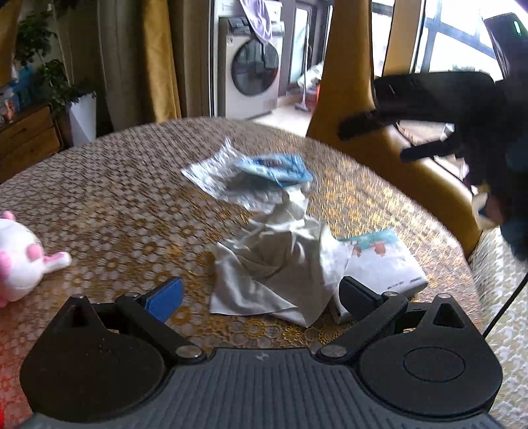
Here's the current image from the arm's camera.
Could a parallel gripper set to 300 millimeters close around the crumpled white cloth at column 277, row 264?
yep

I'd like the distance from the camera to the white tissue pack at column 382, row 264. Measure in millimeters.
around 227 millimeters

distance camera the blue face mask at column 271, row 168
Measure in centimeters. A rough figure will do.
around 37 centimeters

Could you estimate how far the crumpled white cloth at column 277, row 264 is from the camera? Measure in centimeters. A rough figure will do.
around 23 centimeters

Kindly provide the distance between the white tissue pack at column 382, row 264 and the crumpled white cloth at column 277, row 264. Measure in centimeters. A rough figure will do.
around 11 centimeters

